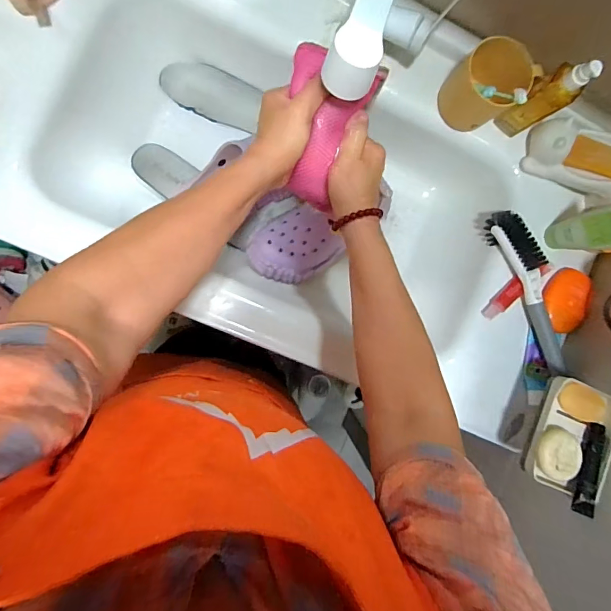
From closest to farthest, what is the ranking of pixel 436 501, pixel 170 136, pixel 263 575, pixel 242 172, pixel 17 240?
pixel 263 575 → pixel 436 501 → pixel 242 172 → pixel 17 240 → pixel 170 136

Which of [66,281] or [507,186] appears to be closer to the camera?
[66,281]

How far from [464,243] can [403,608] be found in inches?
20.33

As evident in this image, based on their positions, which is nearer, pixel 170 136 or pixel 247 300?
pixel 247 300

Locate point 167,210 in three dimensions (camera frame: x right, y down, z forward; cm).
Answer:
(-11.2, -7.9, 34.7)

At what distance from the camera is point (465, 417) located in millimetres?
584

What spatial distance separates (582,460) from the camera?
47.0cm

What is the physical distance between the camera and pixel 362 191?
42.1 cm

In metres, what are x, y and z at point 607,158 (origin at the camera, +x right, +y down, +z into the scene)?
(0.396, -0.192, 0.506)

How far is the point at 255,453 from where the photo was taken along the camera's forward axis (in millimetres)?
245

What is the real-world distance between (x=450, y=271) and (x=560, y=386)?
22.8cm

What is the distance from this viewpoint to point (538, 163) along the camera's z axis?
537 millimetres

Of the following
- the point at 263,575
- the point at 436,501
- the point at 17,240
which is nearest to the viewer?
the point at 263,575

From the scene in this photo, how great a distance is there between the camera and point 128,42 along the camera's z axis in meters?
0.588

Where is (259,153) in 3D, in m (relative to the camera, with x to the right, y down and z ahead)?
(-0.042, -0.145, 0.389)

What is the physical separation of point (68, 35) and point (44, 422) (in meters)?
0.540

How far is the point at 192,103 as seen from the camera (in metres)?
0.662

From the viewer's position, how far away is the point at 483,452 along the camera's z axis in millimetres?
661

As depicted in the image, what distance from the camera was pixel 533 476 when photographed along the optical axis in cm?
47.5

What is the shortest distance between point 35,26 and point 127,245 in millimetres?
423

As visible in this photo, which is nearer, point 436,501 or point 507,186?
point 436,501

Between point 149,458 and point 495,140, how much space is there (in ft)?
1.998

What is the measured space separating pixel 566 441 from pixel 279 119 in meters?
0.470
